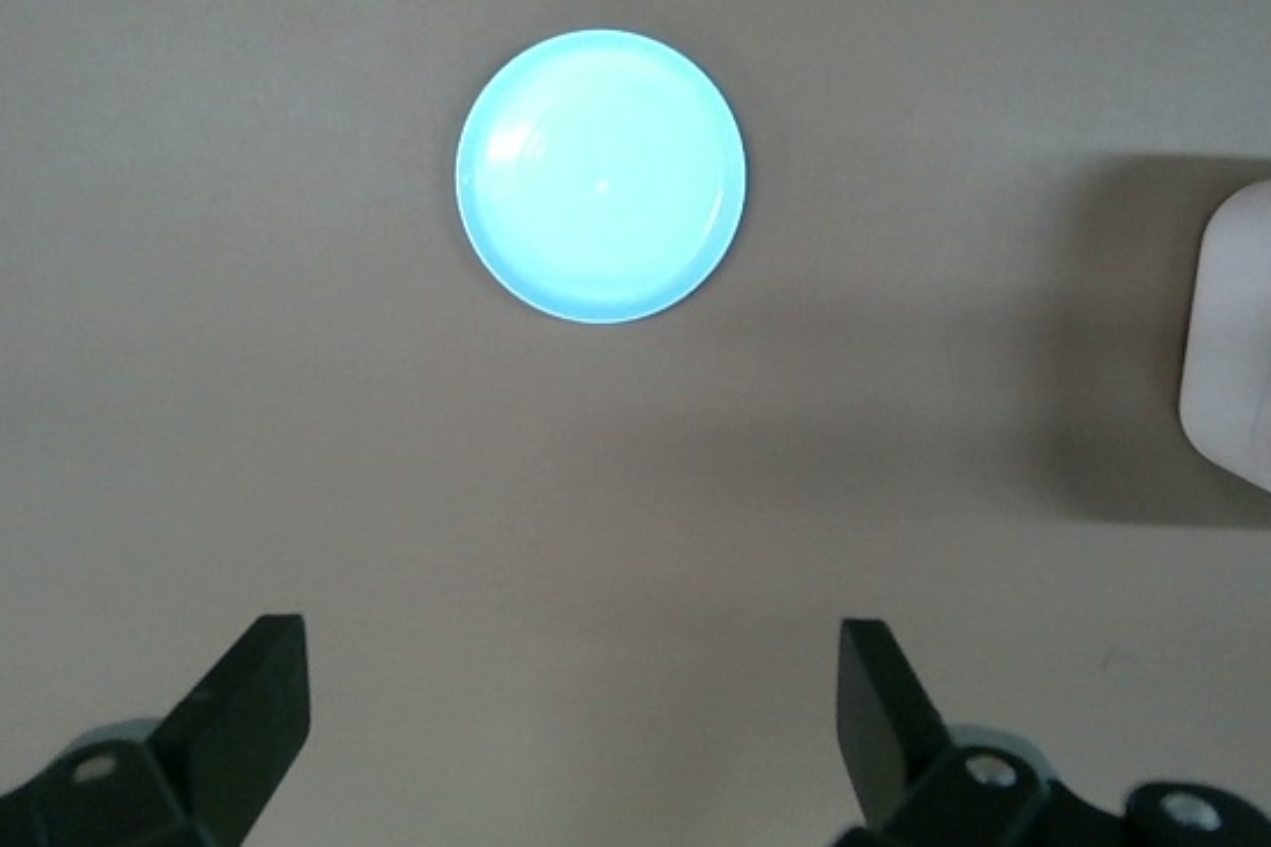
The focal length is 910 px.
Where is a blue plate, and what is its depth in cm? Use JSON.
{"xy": [604, 175], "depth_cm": 58.8}
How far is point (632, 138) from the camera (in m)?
0.584
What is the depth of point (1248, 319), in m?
0.535
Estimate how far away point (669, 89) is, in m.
0.577
